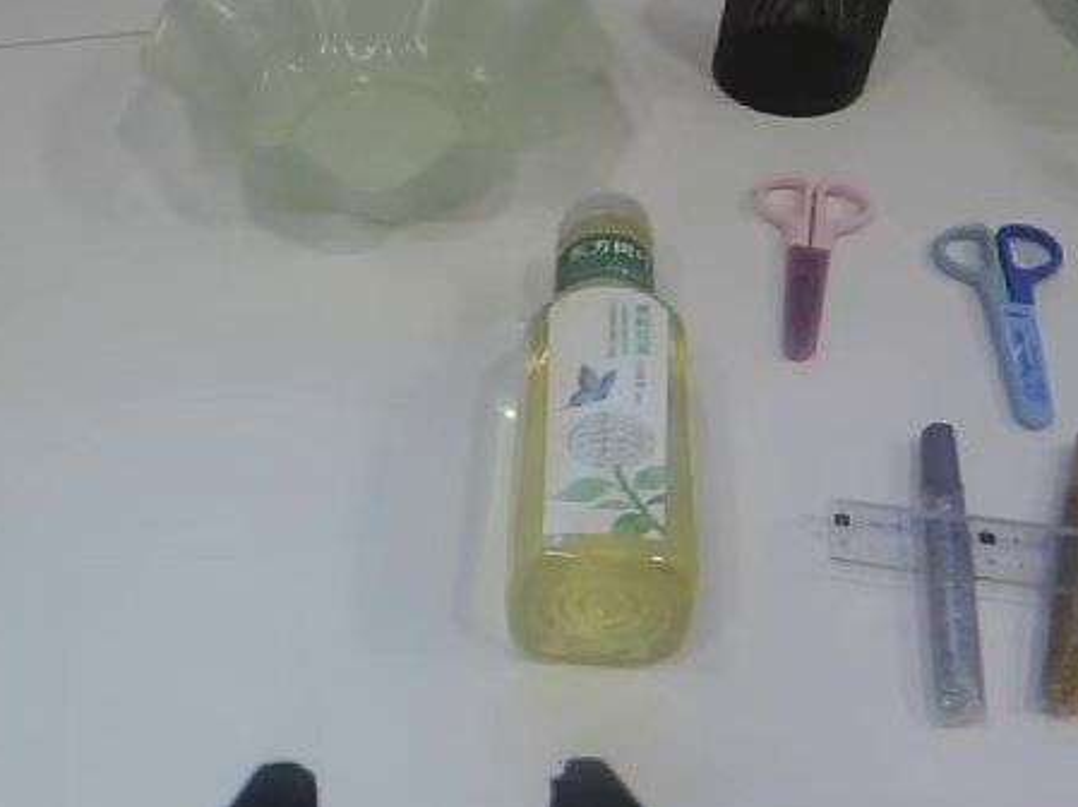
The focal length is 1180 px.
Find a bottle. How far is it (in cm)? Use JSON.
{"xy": [603, 570], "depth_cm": 36.6}
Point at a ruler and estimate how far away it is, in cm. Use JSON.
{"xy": [870, 534], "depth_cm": 43.8}
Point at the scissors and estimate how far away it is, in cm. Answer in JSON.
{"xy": [1002, 282], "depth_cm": 51.9}
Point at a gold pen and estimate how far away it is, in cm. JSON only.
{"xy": [1076, 570], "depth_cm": 41.5}
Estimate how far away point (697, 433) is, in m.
0.473
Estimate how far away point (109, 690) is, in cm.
40.2
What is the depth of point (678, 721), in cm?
39.2
